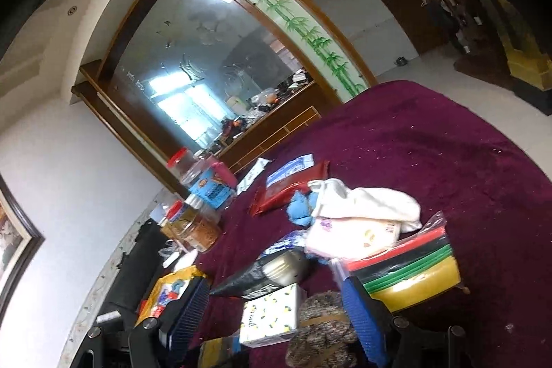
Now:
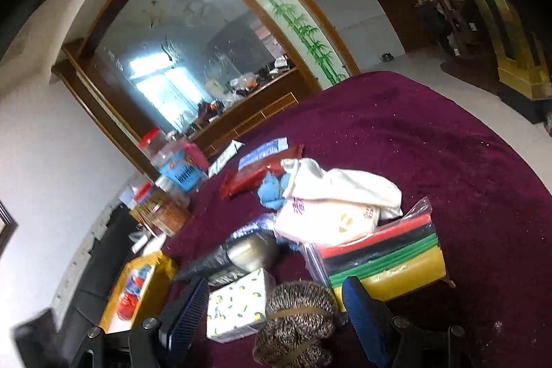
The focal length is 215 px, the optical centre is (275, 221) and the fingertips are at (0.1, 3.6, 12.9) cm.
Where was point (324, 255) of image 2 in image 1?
[350, 268]
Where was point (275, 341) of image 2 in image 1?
[306, 346]
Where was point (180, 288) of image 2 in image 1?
[214, 301]
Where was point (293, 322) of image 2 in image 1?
[323, 328]
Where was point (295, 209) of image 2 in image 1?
[324, 227]
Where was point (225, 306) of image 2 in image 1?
[258, 316]
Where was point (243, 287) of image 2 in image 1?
[276, 300]
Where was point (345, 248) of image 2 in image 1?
[369, 261]
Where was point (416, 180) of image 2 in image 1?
[435, 191]
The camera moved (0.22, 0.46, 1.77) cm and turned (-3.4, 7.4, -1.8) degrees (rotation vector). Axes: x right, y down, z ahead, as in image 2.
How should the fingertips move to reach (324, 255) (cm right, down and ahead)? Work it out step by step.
Same point in image 1: (350, 268)
Lens distortion: small
Corrected for the turn = (350, 268) rotated by (3.4, -7.4, 1.8) degrees = (318, 255)
Parallax in x = 318 - 324 = -6 px, too small to triangulate
Depth by eye ≈ 14.0 cm
Right of the camera = (x - centre x) * depth / focal length = (324 - 275) * 14.0 / 215 = 3.2 cm
Down from the camera = (y - centre y) * depth / focal length = (255 - 221) * 14.0 / 215 = 2.2 cm
From the fingertips = (right, down, depth) - fingertips = (3.2, 2.2, 14.0) - (0.1, 3.6, 12.9) = (3.1, -1.4, 1.1) cm
Is that point where the fingertips would close? maybe
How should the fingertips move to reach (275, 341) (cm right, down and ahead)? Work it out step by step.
Same point in image 1: (306, 346)
Lens distortion: too large to triangulate
Depth by eye ≈ 11.6 cm
Right of the camera ≈ 0.0 cm
Down from the camera ≈ 7.3 cm
From the fingertips = (right, down, depth) - fingertips = (0.0, 7.3, 11.6) - (0.1, 3.6, 12.9) = (-0.1, 3.7, -1.3) cm
Is that point where the fingertips would close? no
